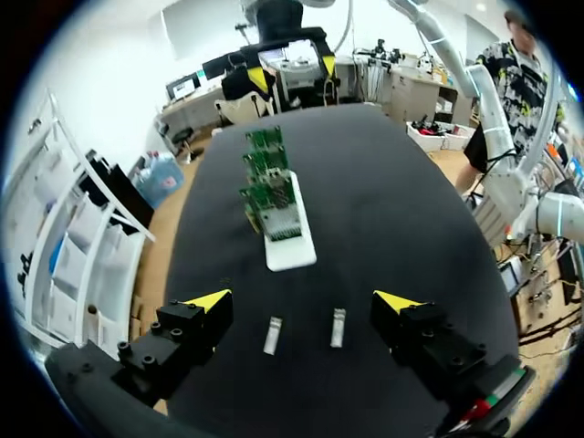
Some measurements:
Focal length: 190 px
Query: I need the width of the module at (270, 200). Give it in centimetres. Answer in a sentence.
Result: The module at (270, 200) is approximately 6.1 cm in width.
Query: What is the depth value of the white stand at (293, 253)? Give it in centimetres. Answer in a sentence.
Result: The camera sees the white stand at (293, 253) at a depth of 31.9 cm.
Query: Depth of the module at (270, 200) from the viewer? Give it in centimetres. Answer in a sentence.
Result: The estimated depth of the module at (270, 200) from the camera is 23.1 cm.
